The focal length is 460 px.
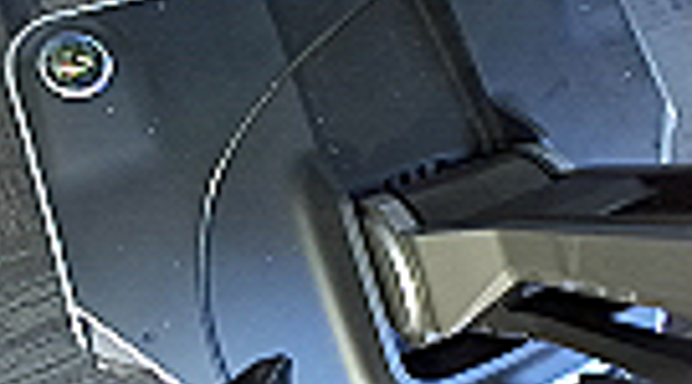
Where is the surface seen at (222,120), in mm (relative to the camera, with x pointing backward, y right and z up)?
(-407, -109, 64)

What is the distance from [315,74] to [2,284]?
19.15 inches

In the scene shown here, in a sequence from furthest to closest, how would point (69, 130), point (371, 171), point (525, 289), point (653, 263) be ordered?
1. point (371, 171)
2. point (69, 130)
3. point (525, 289)
4. point (653, 263)

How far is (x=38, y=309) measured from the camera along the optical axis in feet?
1.956

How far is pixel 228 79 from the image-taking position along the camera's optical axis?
1.362ft

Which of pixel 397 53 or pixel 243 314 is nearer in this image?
pixel 243 314

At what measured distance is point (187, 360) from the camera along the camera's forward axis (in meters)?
0.366

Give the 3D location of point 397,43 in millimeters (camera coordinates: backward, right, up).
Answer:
(-507, 56, 164)

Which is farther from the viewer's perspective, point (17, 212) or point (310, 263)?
point (17, 212)

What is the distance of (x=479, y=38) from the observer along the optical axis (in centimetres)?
49.3

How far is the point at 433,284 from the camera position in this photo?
312 mm

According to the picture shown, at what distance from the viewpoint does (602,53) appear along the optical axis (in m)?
0.532

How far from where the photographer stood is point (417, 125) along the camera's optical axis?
0.485m

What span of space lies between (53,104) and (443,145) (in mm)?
360

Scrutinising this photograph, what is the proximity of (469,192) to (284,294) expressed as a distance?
176 mm

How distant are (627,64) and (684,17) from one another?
1.905 ft

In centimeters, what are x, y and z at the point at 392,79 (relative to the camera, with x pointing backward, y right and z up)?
(-49.2, 4.9, 12.1)

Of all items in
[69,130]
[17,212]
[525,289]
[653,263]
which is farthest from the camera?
[17,212]

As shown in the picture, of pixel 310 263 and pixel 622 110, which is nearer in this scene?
pixel 310 263

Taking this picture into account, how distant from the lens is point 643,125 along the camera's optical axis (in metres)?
0.531

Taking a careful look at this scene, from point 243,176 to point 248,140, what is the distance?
3.3 centimetres

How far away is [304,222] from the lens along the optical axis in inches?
16.03

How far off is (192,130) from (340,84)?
0.529 feet
